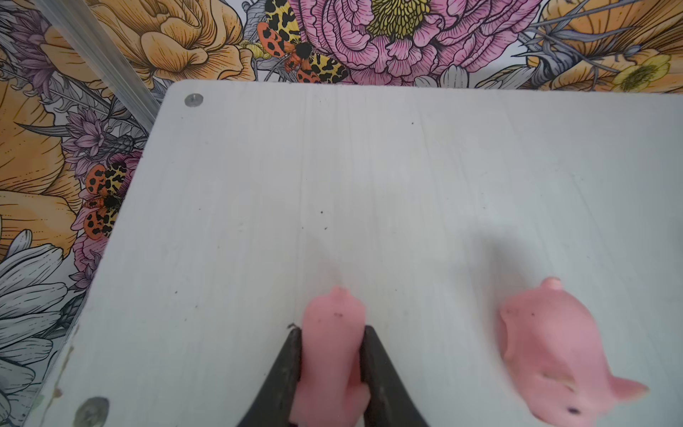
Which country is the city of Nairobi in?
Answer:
Kenya
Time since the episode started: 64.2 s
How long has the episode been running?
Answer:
The episode has been running for 64.2 s.
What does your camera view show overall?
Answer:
Two pink pig-like toys are on a white surface, one of them between my dark gripper fingers, with a colourful floral pattern behind.
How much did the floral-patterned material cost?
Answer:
Can't tell from a photo.
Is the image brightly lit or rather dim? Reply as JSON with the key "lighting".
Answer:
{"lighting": "rather dim"}
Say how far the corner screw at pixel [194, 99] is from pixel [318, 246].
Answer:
12.9 cm.
